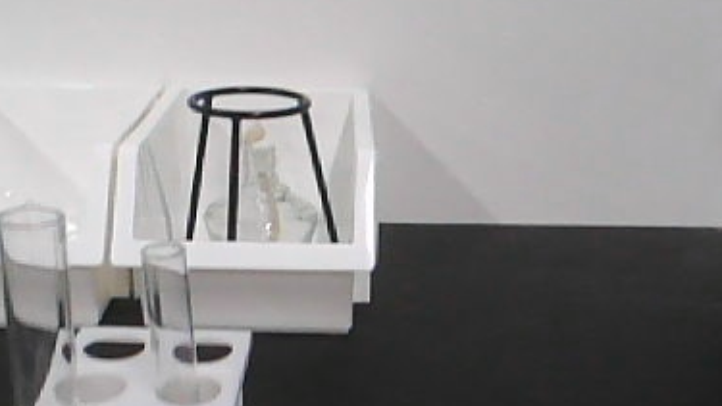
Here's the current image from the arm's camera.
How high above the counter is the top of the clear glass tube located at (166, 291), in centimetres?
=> 14.9
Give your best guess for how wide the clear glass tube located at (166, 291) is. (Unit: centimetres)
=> 1.6
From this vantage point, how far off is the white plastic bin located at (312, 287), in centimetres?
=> 57.8
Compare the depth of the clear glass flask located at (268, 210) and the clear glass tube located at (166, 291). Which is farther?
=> clear glass flask
